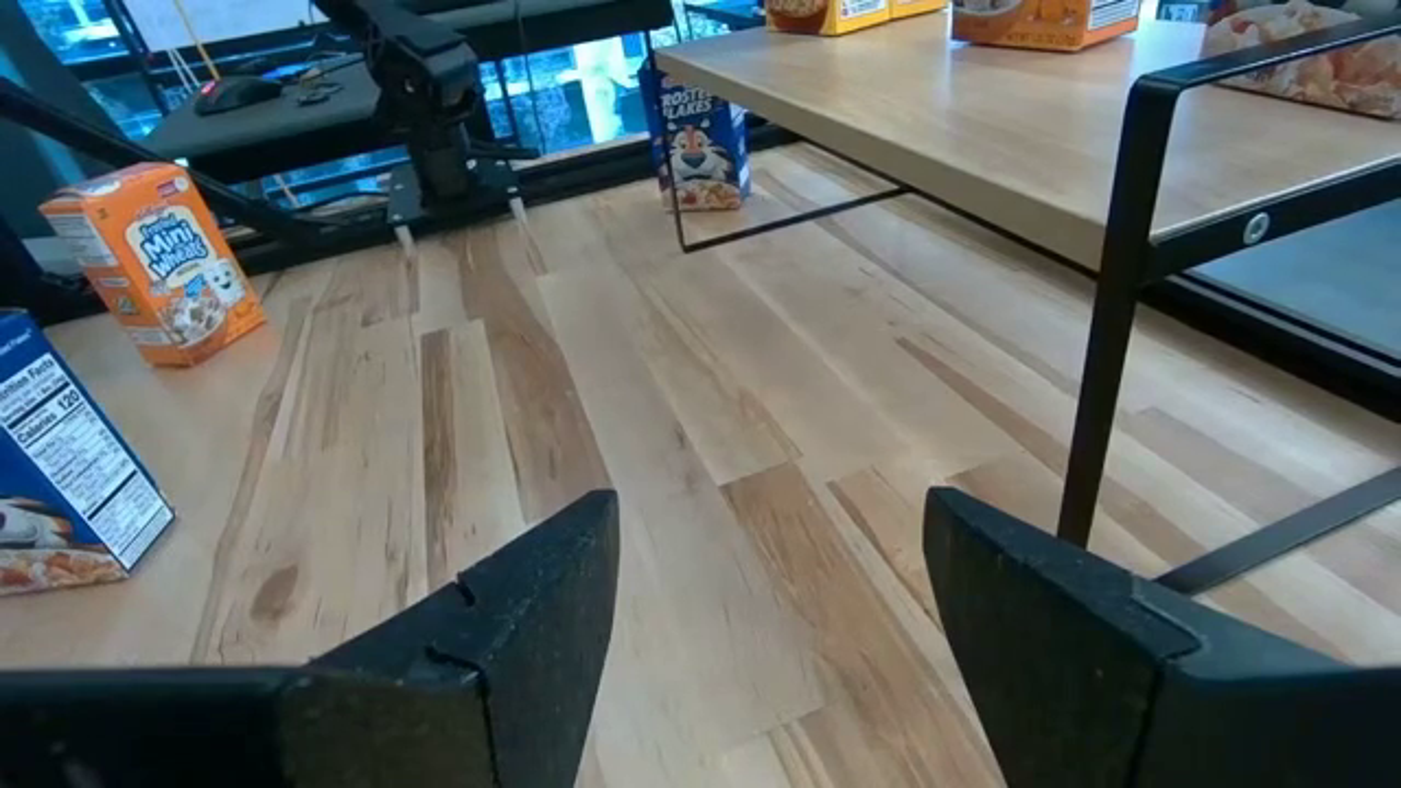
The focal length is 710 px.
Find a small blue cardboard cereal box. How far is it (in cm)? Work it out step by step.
Position in the image: (703, 134)
Endpoints: (651, 143), (744, 133)
Apparent span = √((744 - 651)² + (143 - 133)²) = 94 px
True span ≈ 8.0 cm
Depth = focal length × true span / apparent span = 710 × 8.0 / 94 = 60.4 cm
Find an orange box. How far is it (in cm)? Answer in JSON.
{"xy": [134, 222], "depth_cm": 46.3}
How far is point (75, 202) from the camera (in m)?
0.437
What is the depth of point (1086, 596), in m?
0.069
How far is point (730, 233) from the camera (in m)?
0.576
